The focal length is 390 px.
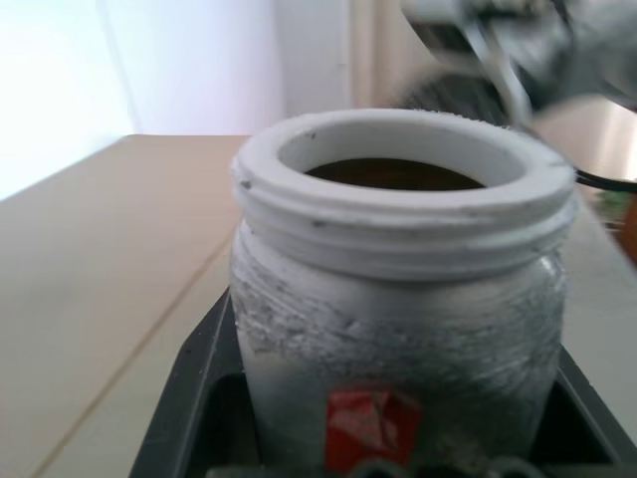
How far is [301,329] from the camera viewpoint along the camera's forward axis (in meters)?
0.057

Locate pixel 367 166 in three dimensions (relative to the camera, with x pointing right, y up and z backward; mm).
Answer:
(9, 13, -69)

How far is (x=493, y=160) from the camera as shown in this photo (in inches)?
2.41

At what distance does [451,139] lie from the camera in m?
0.063

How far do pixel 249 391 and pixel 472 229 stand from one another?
0.041 m

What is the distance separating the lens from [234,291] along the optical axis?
60 mm

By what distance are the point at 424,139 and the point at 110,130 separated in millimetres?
893

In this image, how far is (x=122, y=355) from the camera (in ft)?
0.967

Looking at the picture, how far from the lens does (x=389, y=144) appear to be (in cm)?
6.6

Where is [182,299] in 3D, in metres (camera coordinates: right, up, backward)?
(-0.120, -0.052, -0.348)

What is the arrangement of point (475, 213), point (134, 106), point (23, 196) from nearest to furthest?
point (475, 213) → point (23, 196) → point (134, 106)

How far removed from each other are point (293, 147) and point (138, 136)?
88.9 cm

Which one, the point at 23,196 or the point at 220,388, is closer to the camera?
the point at 220,388

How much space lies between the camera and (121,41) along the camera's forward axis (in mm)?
817

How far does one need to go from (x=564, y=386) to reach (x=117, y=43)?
38.42 inches

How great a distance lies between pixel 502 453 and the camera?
0.062 meters

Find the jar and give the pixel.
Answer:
(398, 298)

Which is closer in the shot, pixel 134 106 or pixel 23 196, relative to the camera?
pixel 23 196
